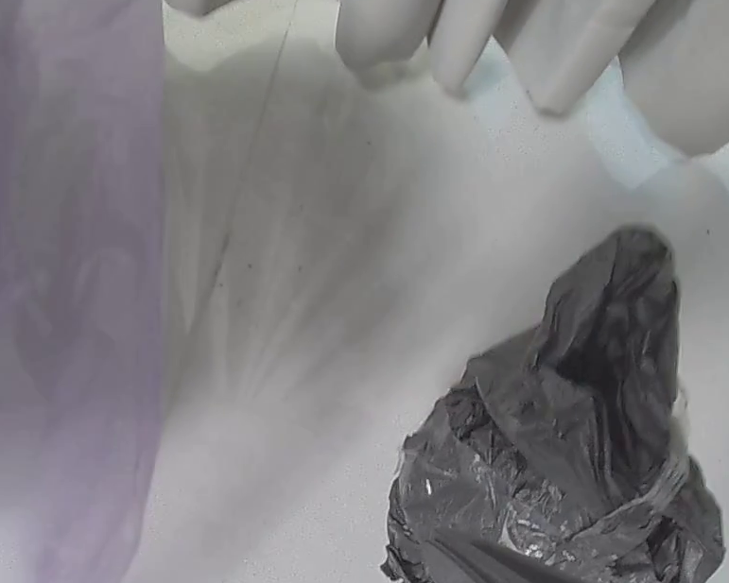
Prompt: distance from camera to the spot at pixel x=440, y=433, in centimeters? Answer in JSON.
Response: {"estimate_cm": 18.6}

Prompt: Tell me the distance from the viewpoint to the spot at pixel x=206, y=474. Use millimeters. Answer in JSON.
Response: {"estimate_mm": 236}

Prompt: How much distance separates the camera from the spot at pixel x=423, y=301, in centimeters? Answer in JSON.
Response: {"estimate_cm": 30.4}

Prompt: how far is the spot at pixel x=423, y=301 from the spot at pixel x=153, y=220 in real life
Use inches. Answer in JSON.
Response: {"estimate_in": 6.7}

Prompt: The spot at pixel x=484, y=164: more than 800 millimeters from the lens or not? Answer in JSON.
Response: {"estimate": false}

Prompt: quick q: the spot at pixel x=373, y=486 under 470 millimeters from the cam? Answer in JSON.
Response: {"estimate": true}

